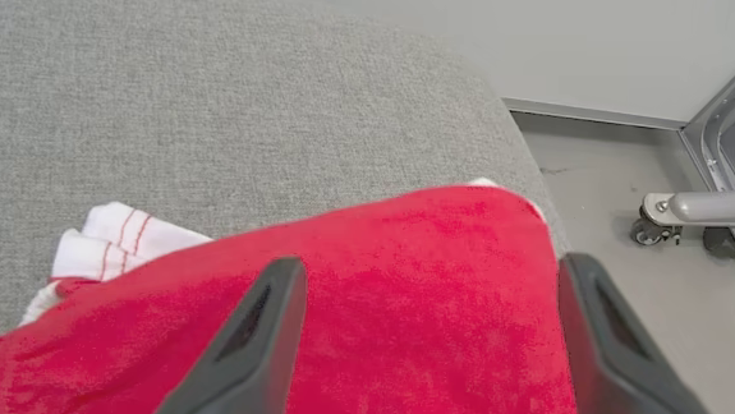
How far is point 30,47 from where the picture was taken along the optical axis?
24.7cm

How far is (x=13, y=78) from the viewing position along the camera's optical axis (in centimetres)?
23.5

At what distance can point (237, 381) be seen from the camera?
3.24 inches

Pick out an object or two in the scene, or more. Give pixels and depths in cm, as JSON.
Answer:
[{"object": "floor", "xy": [716, 322], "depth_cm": 76.2}]

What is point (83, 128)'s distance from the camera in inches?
9.14

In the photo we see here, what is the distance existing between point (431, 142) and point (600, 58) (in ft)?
1.82

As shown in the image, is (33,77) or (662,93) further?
(662,93)

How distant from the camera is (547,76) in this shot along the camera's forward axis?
77.7cm

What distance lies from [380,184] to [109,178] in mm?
101

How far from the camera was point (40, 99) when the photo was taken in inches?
9.22

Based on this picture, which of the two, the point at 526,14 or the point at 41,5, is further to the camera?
the point at 526,14

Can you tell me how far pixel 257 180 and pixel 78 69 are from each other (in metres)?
0.08

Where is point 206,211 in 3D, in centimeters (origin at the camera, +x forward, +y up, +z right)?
(22.8, -0.2, -5.5)

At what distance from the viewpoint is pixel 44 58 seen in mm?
246

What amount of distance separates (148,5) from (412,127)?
0.422 ft

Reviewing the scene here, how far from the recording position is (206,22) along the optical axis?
0.29 meters

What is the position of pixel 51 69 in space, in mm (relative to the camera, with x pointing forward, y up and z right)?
(244, 51, -117)

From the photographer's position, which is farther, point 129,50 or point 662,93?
point 662,93
